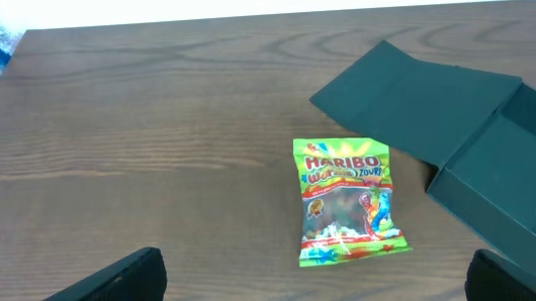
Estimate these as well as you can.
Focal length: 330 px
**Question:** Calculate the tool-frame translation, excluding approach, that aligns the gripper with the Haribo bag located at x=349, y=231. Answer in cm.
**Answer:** 4.6 cm to the right / 20.3 cm down

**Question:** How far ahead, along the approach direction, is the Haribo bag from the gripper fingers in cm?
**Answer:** 25.6 cm

